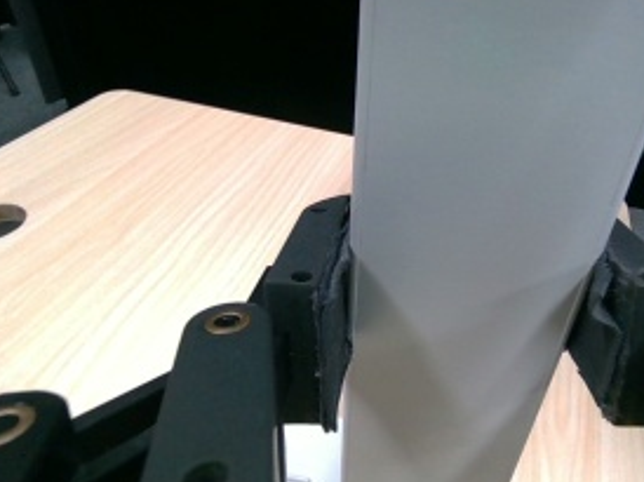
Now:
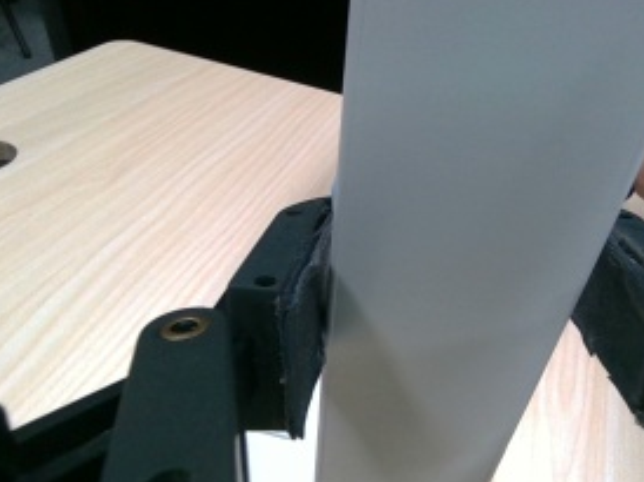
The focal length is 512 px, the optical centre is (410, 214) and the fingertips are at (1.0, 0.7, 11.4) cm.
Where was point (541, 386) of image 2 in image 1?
[541, 412]
